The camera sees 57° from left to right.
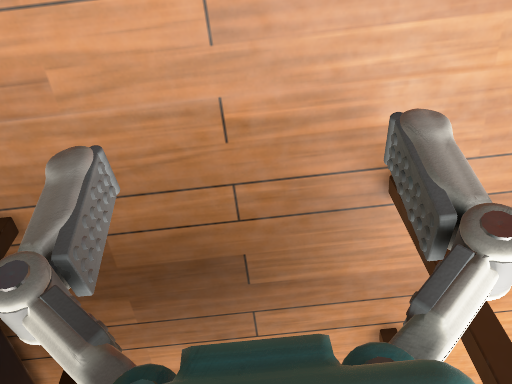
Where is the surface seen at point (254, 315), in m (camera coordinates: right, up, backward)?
(-0.005, -0.392, -1.485)

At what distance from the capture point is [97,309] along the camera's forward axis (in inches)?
56.81

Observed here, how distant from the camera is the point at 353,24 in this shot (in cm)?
99.6

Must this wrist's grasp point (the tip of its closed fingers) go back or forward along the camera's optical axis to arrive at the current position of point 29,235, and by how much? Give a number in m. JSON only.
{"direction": "back", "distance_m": 0.023}

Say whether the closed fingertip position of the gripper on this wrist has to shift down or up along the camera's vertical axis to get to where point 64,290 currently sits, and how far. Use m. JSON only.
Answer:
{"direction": "down", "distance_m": 0.031}

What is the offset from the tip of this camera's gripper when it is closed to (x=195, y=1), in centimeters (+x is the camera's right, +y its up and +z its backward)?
(-12.2, 37.9, -83.9)

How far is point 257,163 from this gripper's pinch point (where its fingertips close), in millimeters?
1059

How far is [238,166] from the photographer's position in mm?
1179

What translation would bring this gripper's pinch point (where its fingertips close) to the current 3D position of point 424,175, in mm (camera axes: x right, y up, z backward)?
(37, -7, 22)

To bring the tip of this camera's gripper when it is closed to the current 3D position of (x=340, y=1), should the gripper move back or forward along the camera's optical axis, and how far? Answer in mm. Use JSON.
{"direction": "forward", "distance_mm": 850}

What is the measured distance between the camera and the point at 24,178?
1.18 meters

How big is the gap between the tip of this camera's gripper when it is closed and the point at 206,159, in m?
1.05

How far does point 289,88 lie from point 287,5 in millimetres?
181

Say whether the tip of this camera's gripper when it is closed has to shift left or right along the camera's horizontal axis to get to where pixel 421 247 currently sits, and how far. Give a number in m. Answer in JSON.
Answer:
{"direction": "right", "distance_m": 0.038}

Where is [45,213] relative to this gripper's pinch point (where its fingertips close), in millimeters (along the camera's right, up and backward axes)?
(-43, -15, 20)

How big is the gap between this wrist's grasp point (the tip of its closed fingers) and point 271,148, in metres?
1.04

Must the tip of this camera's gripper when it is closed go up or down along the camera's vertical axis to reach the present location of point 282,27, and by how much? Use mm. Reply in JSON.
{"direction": "up", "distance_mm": 338}

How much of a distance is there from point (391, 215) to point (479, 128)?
31.3 centimetres

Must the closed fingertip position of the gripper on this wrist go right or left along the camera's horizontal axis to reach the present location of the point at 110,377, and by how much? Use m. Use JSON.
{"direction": "left", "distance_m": 0.022}

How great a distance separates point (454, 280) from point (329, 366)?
0.103ft
